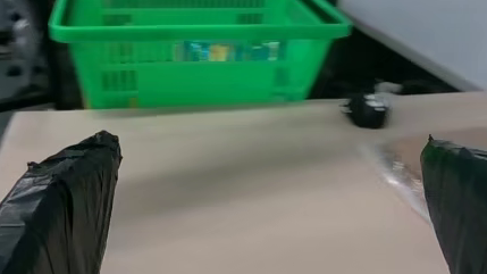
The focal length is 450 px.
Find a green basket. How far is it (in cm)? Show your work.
Pixel: (147, 58)
Endpoints: (55, 40), (330, 40)
Span in the image = 330 − 55 = 275 px
Real span ≈ 36.9 cm
Distance from the camera = focal length × real span ÷ span in the image = 450 × 36.9 ÷ 275 = 60.4 cm
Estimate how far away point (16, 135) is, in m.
0.554
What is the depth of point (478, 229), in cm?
7.8
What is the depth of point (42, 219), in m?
0.065
